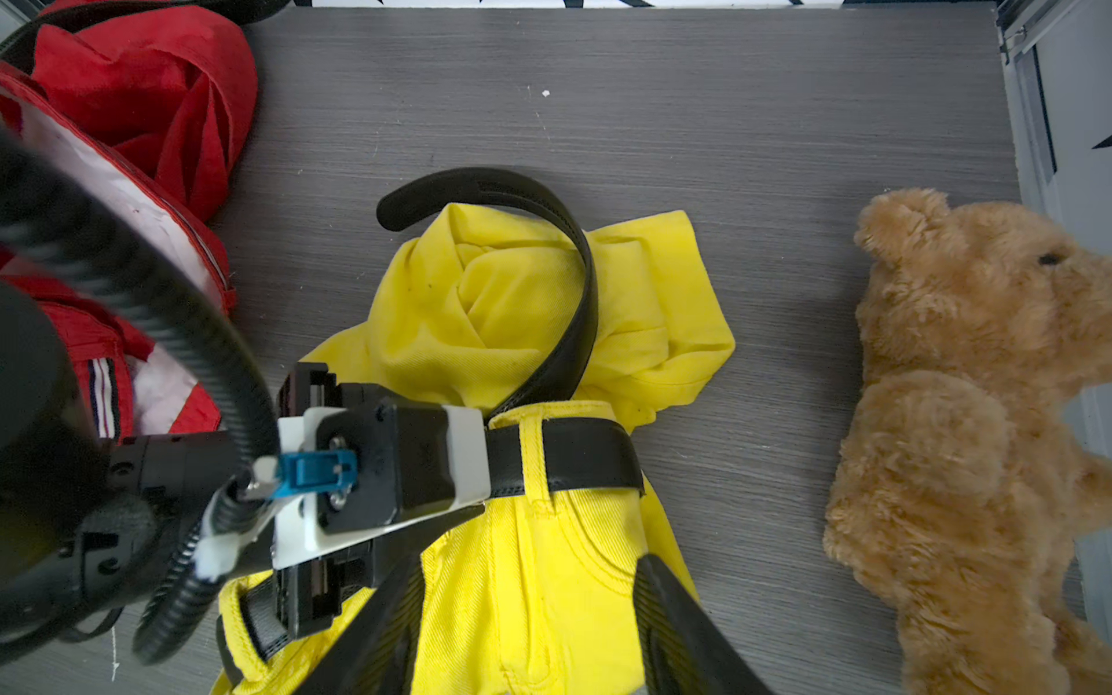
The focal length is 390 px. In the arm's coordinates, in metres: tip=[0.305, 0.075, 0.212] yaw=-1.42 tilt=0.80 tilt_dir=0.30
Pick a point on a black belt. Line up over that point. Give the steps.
Black belt: at (571, 457)
Going straight down, the gripper lands at: (568, 533)
Error right in the image ≈ 0.003 m
Error up in the image ≈ 0.032 m
Image right, in the arm's axes = (cos(yaw), sin(yaw)) = (cos(-1.42), sin(-1.42)) = (0.150, -0.989)
Image up, in the arm's axes = (-sin(yaw), cos(yaw)) = (0.989, 0.150)
Move = error right × image right + error up × image up = 0.003 × (0.150, -0.989) + 0.032 × (0.989, 0.150) = (0.032, 0.002) m
Target = tip + move = (0.305, 0.075) + (0.032, 0.002) = (0.337, 0.077) m
Length of the move = √(0.032² + 0.002²) = 0.032 m
Lined up to begin with (within 0.02 m)? 0.032 ≥ 0.02, so no
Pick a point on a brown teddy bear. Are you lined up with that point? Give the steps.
Brown teddy bear: at (975, 391)
Going straight down, the gripper lands at: (568, 533)
Error right in the image ≈ 0.200 m
Error up in the image ≈ 0.064 m
Image right, in the arm's axes = (cos(yaw), sin(yaw)) = (cos(-1.42), sin(-1.42)) = (0.150, -0.989)
Image up, in the arm's axes = (-sin(yaw), cos(yaw)) = (0.989, 0.150)
Move = error right × image right + error up × image up = 0.200 × (0.150, -0.989) + 0.064 × (0.989, 0.150) = (0.093, -0.188) m
Target = tip + move = (0.305, 0.075) + (0.093, -0.188) = (0.398, -0.113) m
Length of the move = √(0.093² + (-0.188)²) = 0.210 m
Lined up (within 0.02 m)? 0.210 ≥ 0.02, so no
